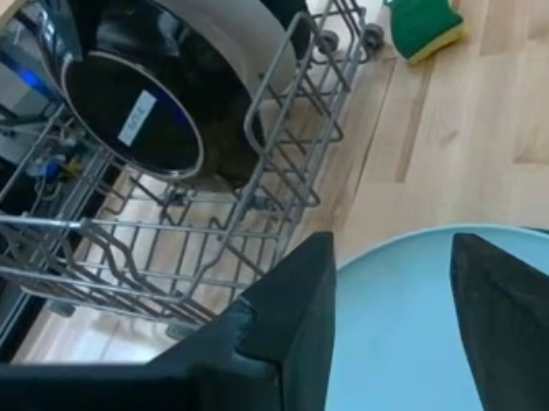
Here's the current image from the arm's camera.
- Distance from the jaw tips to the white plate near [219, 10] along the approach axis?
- 33.3 cm
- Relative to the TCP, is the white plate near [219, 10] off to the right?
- no
